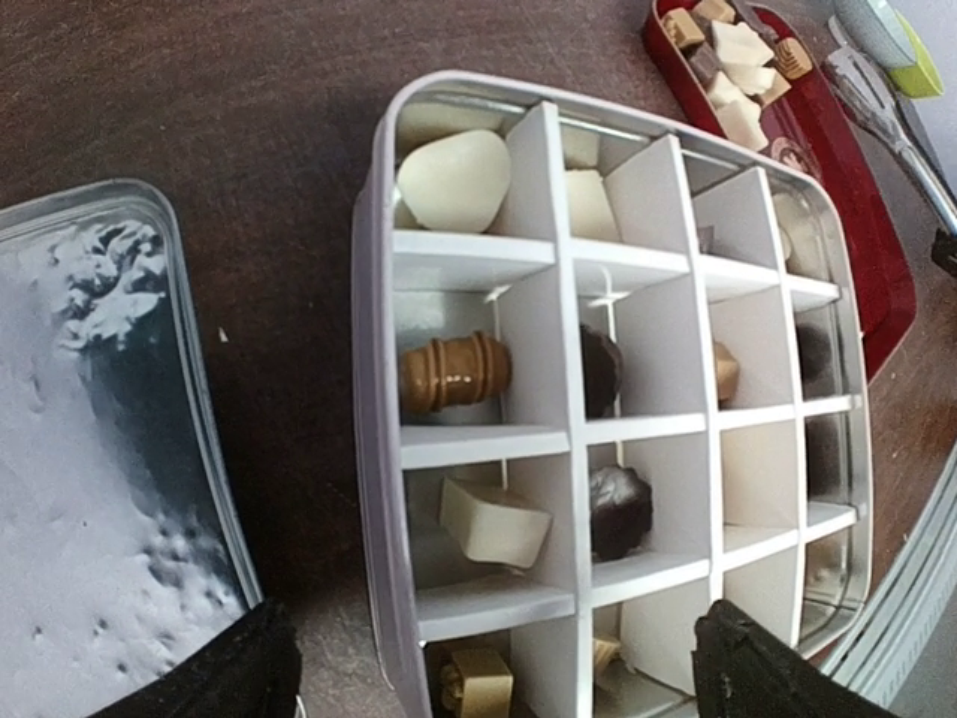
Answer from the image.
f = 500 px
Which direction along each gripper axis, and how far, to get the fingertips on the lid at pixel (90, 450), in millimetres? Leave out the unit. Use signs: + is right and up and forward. -119, 19, 31
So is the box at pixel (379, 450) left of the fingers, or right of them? left
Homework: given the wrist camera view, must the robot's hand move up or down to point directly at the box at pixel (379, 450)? up
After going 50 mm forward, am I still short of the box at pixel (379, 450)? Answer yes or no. No
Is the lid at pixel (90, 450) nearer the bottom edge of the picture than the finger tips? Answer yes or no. No
